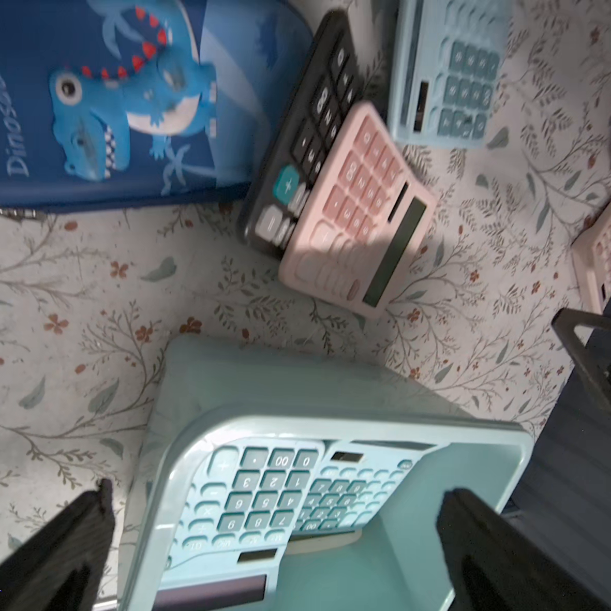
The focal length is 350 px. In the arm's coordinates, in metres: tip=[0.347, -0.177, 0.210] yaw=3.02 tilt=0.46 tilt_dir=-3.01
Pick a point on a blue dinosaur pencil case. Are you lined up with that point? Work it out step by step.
Blue dinosaur pencil case: pixel (75, 108)
Spot straight below the gripper: (158, 294)
Gap right in the picture ≈ -0.033 m
Gap up in the picture ≈ 0.109 m
Picture right, in the arm's axes = (cos(yaw), sin(yaw)) = (cos(3.02), sin(3.02)) = (-0.993, 0.121)
Picture up, in the arm's axes = (-sin(yaw), cos(yaw)) = (-0.121, -0.993)
Move = gap right × picture right + gap up × picture up = -0.033 × (-0.993, 0.121) + 0.109 × (-0.121, -0.993) = (0.020, -0.112) m
Goal = tip + move = (0.347, -0.177) + (0.020, -0.112) = (0.367, -0.289) m
Length of the move = √(0.020² + (-0.112)²) = 0.114 m
Lined up (within 0.02 m)? 0.114 ≥ 0.02, so no
